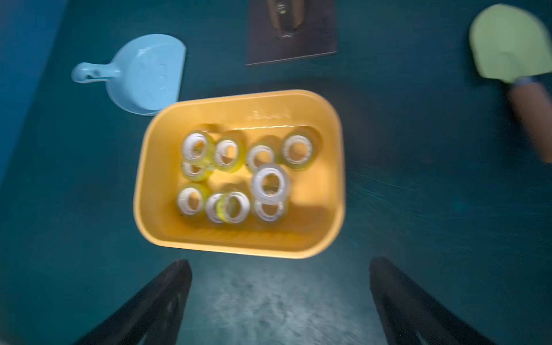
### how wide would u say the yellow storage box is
6.7 inches.

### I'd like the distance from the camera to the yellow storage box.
9.6 inches.

